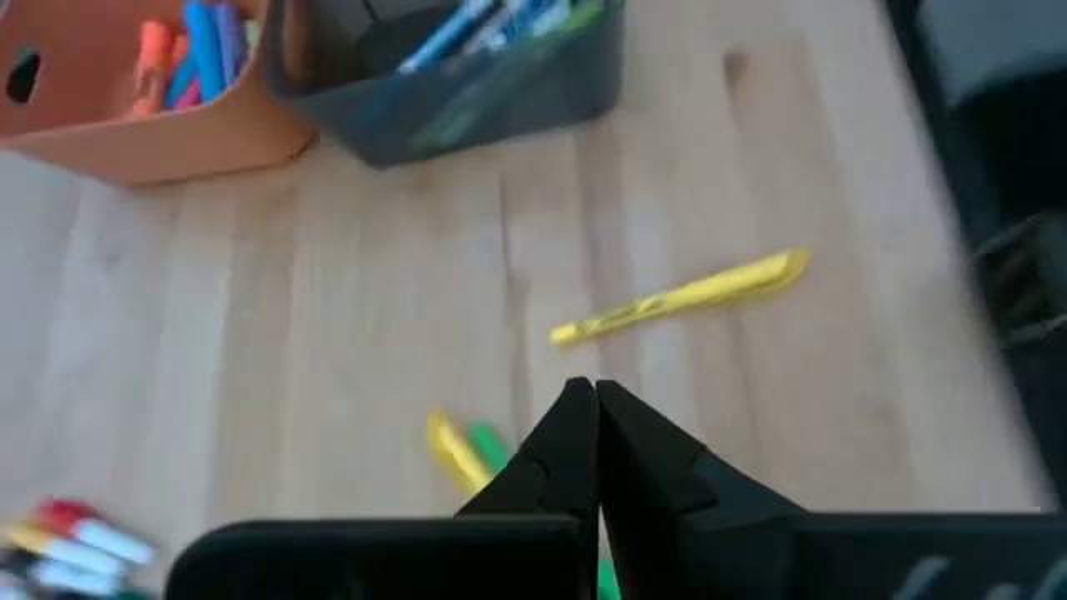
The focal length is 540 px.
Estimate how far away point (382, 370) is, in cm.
30.4
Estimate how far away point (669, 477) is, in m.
0.067
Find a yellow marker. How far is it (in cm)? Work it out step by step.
Location: (764, 275)
Edge pixels: (552, 341), (806, 263)
Size in pixels = √((806 − 552)² + (341 − 263)²) = 266 px
Actual size ≈ 13.4 cm
Depth = focal length × actual size / size in pixels = 540 × 13.4 / 266 = 27.2 cm
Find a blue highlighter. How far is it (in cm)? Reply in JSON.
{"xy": [205, 52], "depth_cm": 37.8}
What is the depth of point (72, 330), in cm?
36.4
